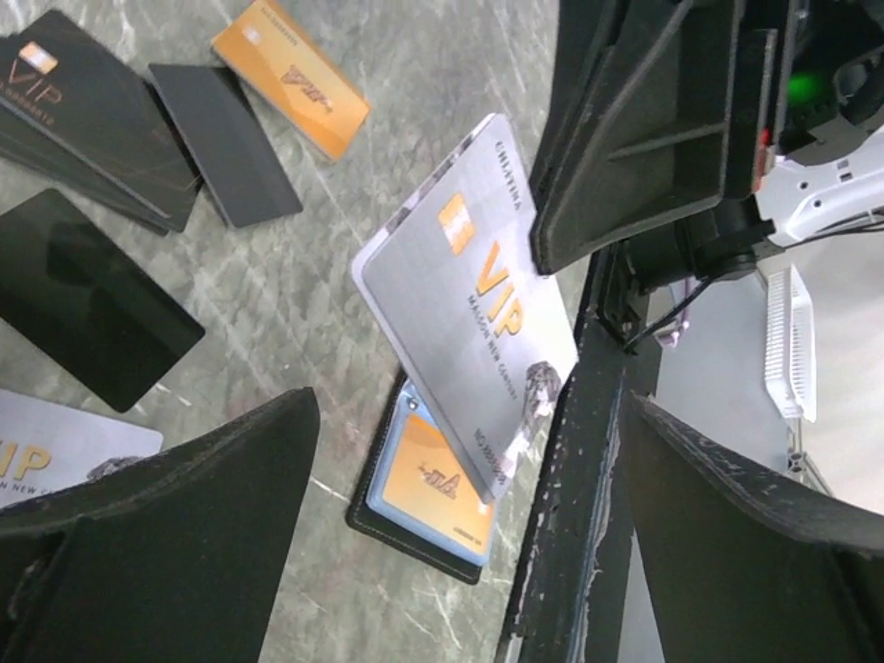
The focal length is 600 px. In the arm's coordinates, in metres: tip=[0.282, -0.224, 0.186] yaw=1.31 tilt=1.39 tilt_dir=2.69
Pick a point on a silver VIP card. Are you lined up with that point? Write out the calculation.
Silver VIP card: pixel (464, 304)
Where the gripper would land if lowered vertically: (465, 405)
Offset right in the image ≈ -0.018 m
Offset up in the image ≈ 0.016 m
Image right, in the arm's axes = (cos(yaw), sin(yaw)) = (cos(1.31), sin(1.31)) = (0.258, 0.966)
Image up, in the arm's axes = (-sin(yaw), cos(yaw)) = (-0.966, 0.258)
Move = offset right × image right + offset up × image up = -0.018 × (0.258, 0.966) + 0.016 × (-0.966, 0.258) = (-0.020, -0.013) m
Target = tip + move = (0.282, -0.224) + (-0.020, -0.013) = (0.262, -0.237) m
Distance to move = √((-0.020)² + (-0.013)²) = 0.024 m
Lined up (within 0.02 m)? 0.024 ≥ 0.02, so no
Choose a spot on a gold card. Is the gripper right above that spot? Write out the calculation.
Gold card: pixel (265, 47)
Where the gripper would land if lowered vertically: (465, 405)
Offset right in the image ≈ -0.018 m
Offset up in the image ≈ 0.239 m
Image right, in the arm's axes = (cos(yaw), sin(yaw)) = (cos(1.31), sin(1.31)) = (0.258, 0.966)
Image up, in the arm's axes = (-sin(yaw), cos(yaw)) = (-0.966, 0.258)
Move = offset right × image right + offset up × image up = -0.018 × (0.258, 0.966) + 0.239 × (-0.966, 0.258) = (-0.236, 0.044) m
Target = tip + move = (0.282, -0.224) + (-0.236, 0.044) = (0.046, -0.180) m
Distance to move = √((-0.236)² + 0.044²) = 0.240 m
Lined up (within 0.02 m)? 0.240 ≥ 0.02, so no
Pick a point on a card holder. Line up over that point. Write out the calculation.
Card holder: pixel (368, 521)
Where the gripper would land if lowered vertically: (465, 405)
Offset right in the image ≈ 0.090 m, ignoring height (the point only appears left of the landing spot because of the viewpoint)
Offset up in the image ≈ -0.007 m
Image right, in the arm's axes = (cos(yaw), sin(yaw)) = (cos(1.31), sin(1.31)) = (0.258, 0.966)
Image up, in the arm's axes = (-sin(yaw), cos(yaw)) = (-0.966, 0.258)
Move = offset right × image right + offset up × image up = 0.090 × (0.258, 0.966) + (-0.007) × (-0.966, 0.258) = (0.030, 0.085) m
Target = tip + move = (0.282, -0.224) + (0.030, 0.085) = (0.312, -0.139) m
Distance to move = √(0.030² + 0.085²) = 0.090 m
Already lined up (within 0.02 m)? 0.090 ≥ 0.02, so no
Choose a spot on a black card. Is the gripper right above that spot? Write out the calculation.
Black card: pixel (37, 263)
Where the gripper would land if lowered vertically: (465, 405)
Offset right in the image ≈ -0.081 m
Offset up in the image ≈ 0.076 m
Image right, in the arm's axes = (cos(yaw), sin(yaw)) = (cos(1.31), sin(1.31)) = (0.258, 0.966)
Image up, in the arm's axes = (-sin(yaw), cos(yaw)) = (-0.966, 0.258)
Move = offset right × image right + offset up × image up = -0.081 × (0.258, 0.966) + 0.076 × (-0.966, 0.258) = (-0.094, -0.059) m
Target = tip + move = (0.282, -0.224) + (-0.094, -0.059) = (0.188, -0.283) m
Distance to move = √((-0.094)² + (-0.059)²) = 0.111 m
Lined up (within 0.02 m)? 0.111 ≥ 0.02, so no
